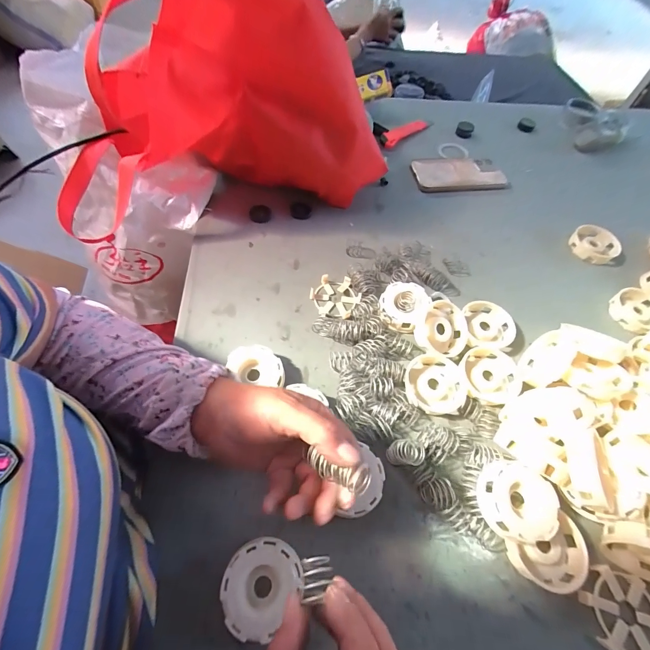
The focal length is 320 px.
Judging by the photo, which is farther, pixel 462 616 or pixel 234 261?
pixel 234 261

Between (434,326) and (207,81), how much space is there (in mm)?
378

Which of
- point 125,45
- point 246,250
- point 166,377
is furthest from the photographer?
point 125,45

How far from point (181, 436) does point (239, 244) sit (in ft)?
0.979

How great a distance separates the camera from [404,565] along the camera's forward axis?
293 mm

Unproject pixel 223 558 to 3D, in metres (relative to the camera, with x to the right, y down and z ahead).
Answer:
(-0.090, 0.206, 0.286)

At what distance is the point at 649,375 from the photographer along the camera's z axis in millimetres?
361

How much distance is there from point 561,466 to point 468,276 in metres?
0.276

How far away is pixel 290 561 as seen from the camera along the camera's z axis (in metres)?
0.272

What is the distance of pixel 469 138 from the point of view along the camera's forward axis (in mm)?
664

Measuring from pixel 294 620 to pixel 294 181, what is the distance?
1.662 feet

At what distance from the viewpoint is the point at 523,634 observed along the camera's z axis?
274 mm

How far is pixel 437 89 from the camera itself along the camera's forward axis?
1120 mm

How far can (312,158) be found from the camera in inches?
18.13

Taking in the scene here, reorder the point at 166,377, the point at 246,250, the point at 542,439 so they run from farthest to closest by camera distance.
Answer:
the point at 246,250
the point at 542,439
the point at 166,377

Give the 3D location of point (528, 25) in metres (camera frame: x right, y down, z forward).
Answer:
(0.917, -1.349, 1.458)

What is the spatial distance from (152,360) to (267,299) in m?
0.173

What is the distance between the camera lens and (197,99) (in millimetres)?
364

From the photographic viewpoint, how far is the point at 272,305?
424 mm

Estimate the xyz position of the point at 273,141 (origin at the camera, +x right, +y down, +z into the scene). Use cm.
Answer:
(-7.0, -25.0, 44.2)

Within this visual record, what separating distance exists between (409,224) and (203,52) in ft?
1.148

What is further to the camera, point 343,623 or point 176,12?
point 176,12

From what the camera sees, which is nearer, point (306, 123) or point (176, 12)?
point (176, 12)
